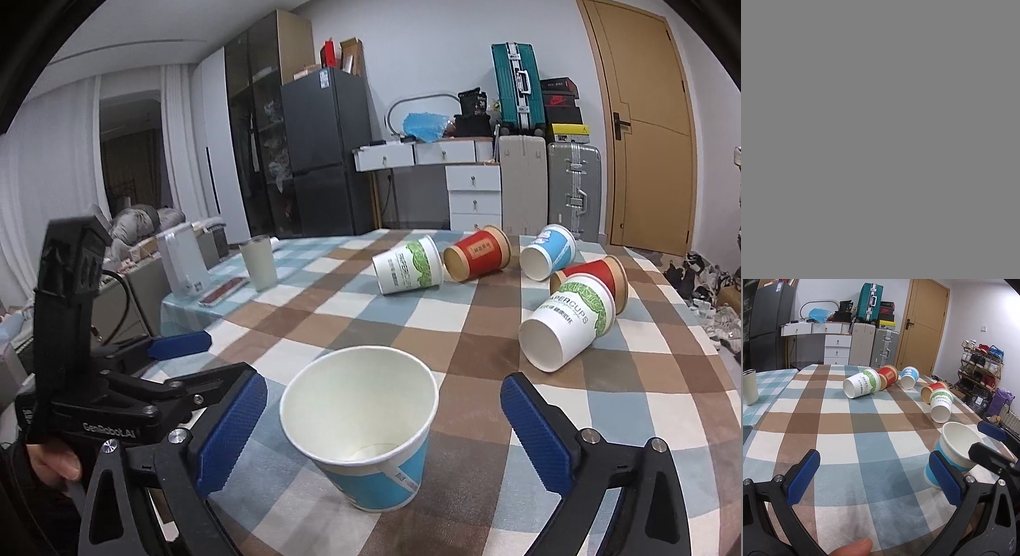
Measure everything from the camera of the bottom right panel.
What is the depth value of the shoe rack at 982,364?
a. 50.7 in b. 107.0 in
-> a
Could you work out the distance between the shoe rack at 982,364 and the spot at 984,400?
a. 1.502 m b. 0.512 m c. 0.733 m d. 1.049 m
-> b
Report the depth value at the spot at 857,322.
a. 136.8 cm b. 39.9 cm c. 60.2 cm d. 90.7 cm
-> a
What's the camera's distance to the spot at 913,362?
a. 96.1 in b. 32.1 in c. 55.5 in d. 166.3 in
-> a
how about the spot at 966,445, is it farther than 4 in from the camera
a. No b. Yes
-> b
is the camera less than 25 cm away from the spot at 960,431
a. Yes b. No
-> a
